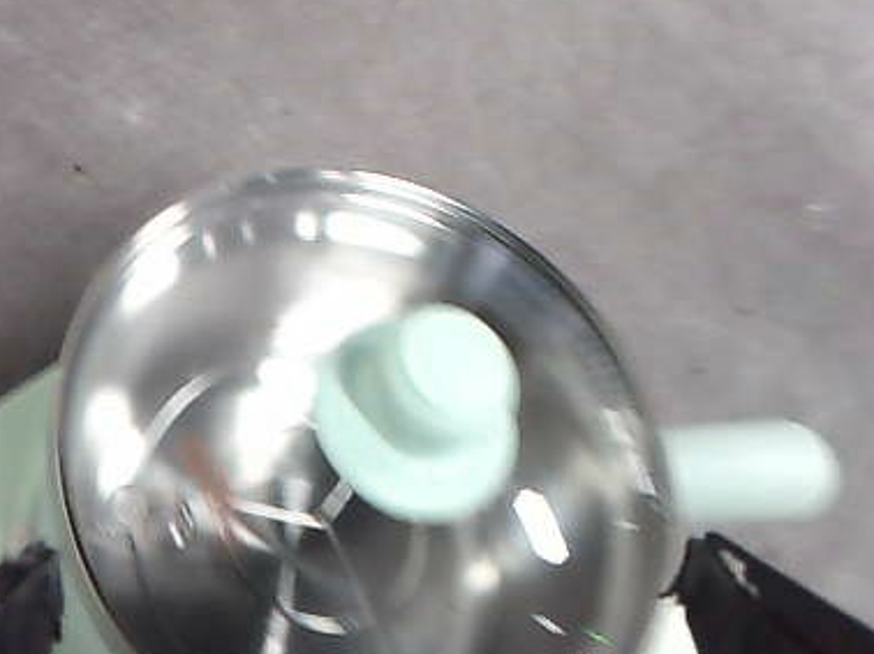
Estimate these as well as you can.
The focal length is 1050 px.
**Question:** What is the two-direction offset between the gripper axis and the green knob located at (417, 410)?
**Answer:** 0.3 inches right / 1.0 inches down

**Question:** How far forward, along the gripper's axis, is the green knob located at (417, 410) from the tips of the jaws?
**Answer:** 3.8 inches

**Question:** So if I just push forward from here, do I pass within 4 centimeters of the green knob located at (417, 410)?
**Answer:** Yes

